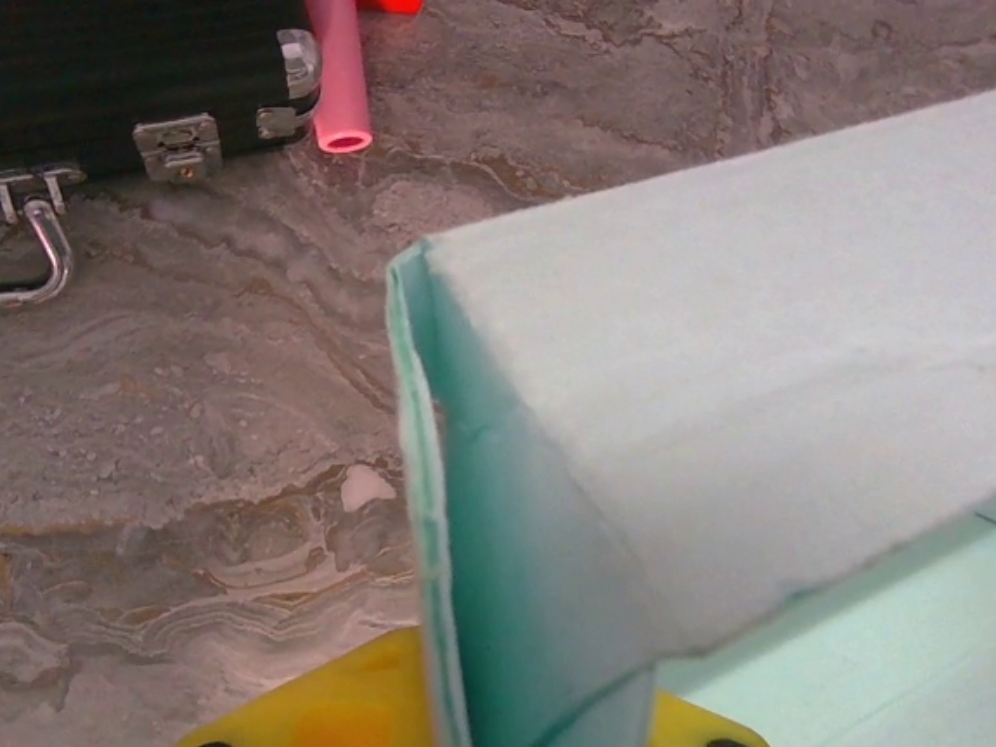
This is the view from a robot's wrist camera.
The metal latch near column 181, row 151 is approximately 1.0 in in width.
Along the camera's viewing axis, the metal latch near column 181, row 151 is 9.2 in out.
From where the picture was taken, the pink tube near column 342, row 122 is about 10.5 in away.
